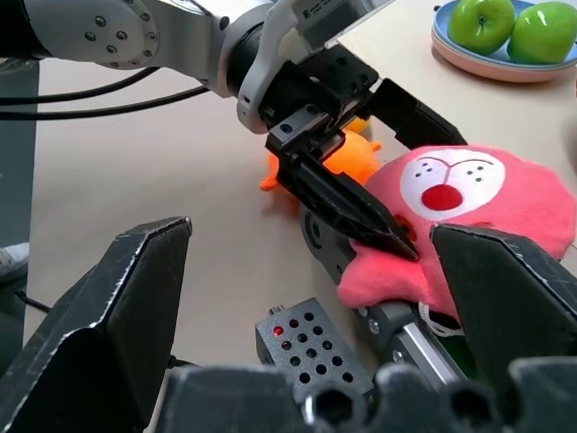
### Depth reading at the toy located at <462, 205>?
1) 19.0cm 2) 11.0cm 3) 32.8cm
1

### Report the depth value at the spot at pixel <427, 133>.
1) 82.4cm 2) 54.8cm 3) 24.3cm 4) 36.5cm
3

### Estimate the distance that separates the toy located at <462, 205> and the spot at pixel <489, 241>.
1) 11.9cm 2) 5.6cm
1

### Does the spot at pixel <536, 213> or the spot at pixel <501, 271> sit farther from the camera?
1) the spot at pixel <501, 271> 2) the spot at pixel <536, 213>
2

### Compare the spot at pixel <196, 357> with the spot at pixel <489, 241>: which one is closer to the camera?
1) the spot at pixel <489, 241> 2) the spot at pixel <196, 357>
1

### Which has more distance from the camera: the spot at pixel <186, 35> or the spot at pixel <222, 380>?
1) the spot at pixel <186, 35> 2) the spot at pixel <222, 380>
1

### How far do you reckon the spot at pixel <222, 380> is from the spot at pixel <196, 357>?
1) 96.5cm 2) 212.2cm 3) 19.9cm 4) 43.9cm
3

